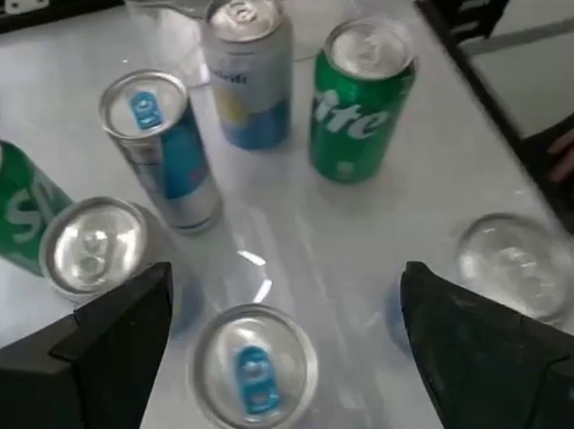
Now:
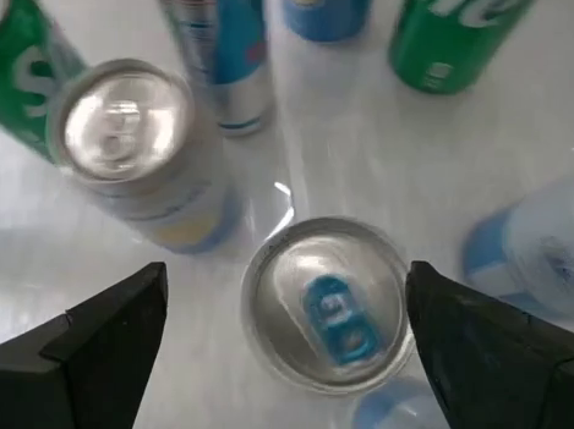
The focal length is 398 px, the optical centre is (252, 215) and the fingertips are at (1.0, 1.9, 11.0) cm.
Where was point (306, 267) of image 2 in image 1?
[236, 339]
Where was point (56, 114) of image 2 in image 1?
[45, 244]
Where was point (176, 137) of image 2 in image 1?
[139, 254]
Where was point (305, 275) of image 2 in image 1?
[235, 345]
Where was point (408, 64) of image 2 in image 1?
[322, 162]
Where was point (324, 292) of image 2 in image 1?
[247, 359]
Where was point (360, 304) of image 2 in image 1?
[273, 367]
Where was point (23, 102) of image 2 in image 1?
[13, 231]
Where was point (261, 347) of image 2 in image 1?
[202, 399]
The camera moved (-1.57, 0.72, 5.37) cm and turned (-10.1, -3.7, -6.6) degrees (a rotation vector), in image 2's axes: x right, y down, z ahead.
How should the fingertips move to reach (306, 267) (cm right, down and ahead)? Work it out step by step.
Match in image 1: (236, 339)
Lens distortion: small
With the camera's turn undone = (236, 339) rotated by (10.1, 3.7, 6.6) degrees = (252, 264)
Disparity in x = 252 - 306 = -54 px
Pixels from centre = 252 - 252 = 0 px
Depth = (focal length · move right - pixels from centre · move ahead) / disparity = (398 · (-1.57) - 0 · 5.37) / (-54) = (-624.86 - 0) / (-54) = -624.86 / (-54) = 11.6 cm
Right of the camera = (x - centre x) · depth / focal length = (306 - 252) · 11.6 / 398 = 1.6 cm
Down from the camera = (y - centre y) · depth / focal length = (267 - 215) · 11.6 / 398 = 1.5 cm
From the fingertips = (right, down, depth) - fingertips = (1.6, 1.5, 11.6) - (1.0, 1.9, 11.0) = (0.6, -0.4, 0.6) cm
Would closing now pinch that exact spot? maybe
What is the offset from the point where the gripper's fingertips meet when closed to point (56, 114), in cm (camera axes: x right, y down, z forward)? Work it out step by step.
Match in image 1: (45, 244)
Lens distortion: small
With the camera's turn undone = (45, 244) rotated by (10.1, 3.7, 6.6) degrees = (77, 152)
Disparity in y = 152 - 114 = 38 px
Pixels from centre = 152 - 215 = -63 px
Depth = (focal length · move down - pixels from centre · move ahead) / disparity = (398 · 0.72 - (-63) · 5.37) / 38 = (286.56 - (-338.31)) / 38 = 624.87 / 38 = 16.4 cm
Right of the camera = (x - centre x) · depth / focal length = (56 - 252) · 16.4 / 398 = -8.1 cm
Down from the camera = (y - centre y) · depth / focal length = (114 - 215) · 16.4 / 398 = -4.2 cm
From the fingertips = (right, down, depth) - fingertips = (-8.1, -4.2, 16.4) - (1.0, 1.9, 11.0) = (-9.1, -6.1, 5.4) cm
Would closing now pinch that exact spot? no
